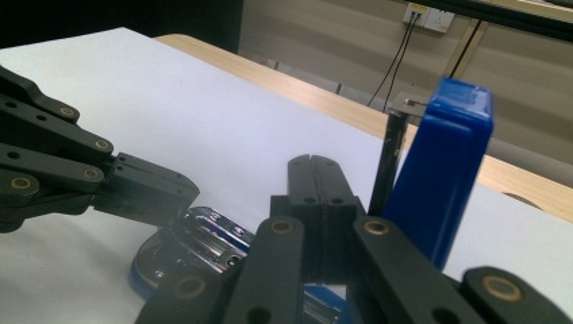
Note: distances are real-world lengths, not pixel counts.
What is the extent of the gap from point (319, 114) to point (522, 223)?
0.200m

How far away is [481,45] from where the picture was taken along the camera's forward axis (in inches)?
43.13

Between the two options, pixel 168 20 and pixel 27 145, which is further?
pixel 168 20

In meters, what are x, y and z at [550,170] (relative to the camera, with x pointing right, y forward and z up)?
(1.079, 1.189, -0.038)

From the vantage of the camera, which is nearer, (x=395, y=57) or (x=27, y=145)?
(x=27, y=145)

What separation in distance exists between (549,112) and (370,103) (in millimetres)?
663

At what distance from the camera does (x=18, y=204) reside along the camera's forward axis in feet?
0.300

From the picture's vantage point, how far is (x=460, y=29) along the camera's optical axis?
1.098 metres

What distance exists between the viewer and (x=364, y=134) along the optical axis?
29.7 centimetres

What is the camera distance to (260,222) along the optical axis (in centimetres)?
19.5

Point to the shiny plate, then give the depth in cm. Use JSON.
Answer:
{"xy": [203, 239], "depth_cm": 14.9}

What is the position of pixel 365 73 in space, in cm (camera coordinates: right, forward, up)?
(35.6, 131.4, 39.4)

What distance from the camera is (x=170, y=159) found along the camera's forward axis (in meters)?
0.229

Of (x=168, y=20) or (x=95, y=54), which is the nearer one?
(x=95, y=54)

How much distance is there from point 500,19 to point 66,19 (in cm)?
107.4

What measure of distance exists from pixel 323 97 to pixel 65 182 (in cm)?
32.9

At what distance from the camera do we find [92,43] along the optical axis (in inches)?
14.73

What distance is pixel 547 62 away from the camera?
3.408ft
